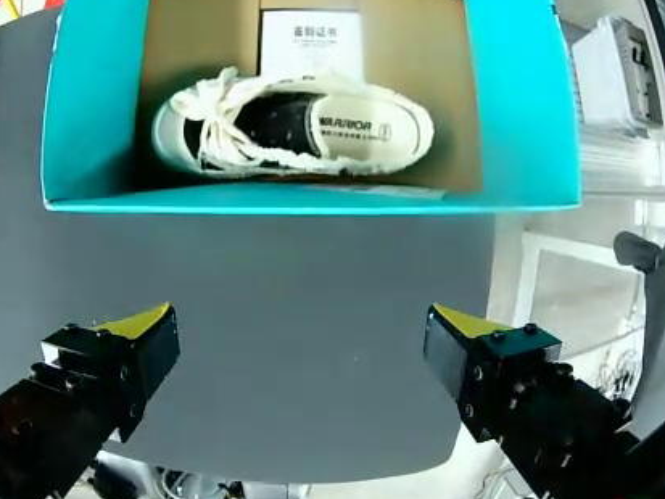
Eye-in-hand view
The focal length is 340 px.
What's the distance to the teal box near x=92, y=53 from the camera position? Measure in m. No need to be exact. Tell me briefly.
Somewhere near 0.20 metres.

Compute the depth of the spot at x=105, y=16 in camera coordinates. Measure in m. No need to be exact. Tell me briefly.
0.20 metres, roughly.

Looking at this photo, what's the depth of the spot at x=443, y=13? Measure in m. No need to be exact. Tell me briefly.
Around 0.31 metres.

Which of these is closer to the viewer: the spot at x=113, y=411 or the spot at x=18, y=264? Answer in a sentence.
The spot at x=113, y=411 sits closer.

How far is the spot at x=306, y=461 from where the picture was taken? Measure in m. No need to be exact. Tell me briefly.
0.41 metres.

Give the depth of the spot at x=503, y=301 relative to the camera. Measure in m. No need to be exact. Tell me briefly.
About 0.86 metres from the camera.

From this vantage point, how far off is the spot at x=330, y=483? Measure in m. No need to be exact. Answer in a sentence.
Its depth is about 0.43 metres.

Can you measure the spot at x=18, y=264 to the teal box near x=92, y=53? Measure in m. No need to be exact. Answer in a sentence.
I get 0.33 metres.

